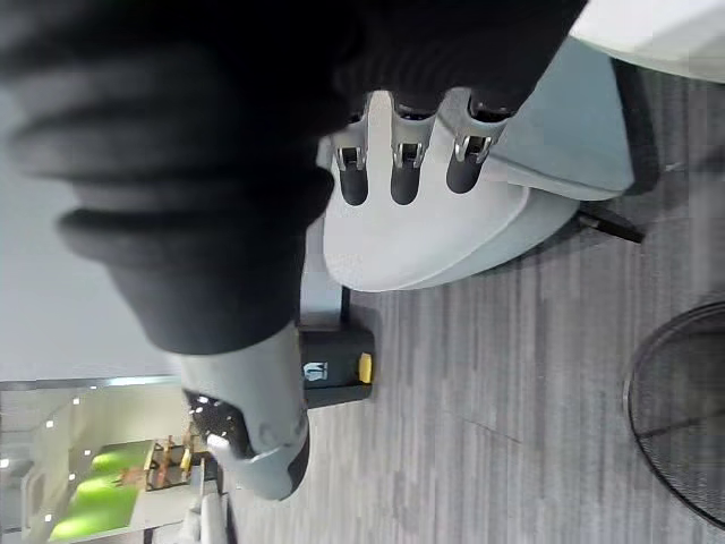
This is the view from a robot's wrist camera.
Question: which one is more distant the spot at pixel x=474, y=86 or the spot at pixel x=359, y=338
Use a full sentence.
Answer: Of the spot at pixel x=474, y=86 and the spot at pixel x=359, y=338, the camera is farther from the spot at pixel x=359, y=338.

Question: For this image, determine the depth of the spot at pixel x=523, y=36. Use a full sentence.
Answer: From where the picture was taken, the spot at pixel x=523, y=36 is about 5.2 centimeters away.

Question: How much distance separates the camera from the spot at pixel x=91, y=317? Use a full sentence.
Answer: The distance between the lens and the spot at pixel x=91, y=317 is 130.8 centimeters.

Question: Please compute the straight-line distance between the spot at pixel x=82, y=317 and the spot at pixel x=91, y=317. Use a full sentence.
Answer: The distance separating the spot at pixel x=82, y=317 and the spot at pixel x=91, y=317 is roughly 2.8 centimeters.

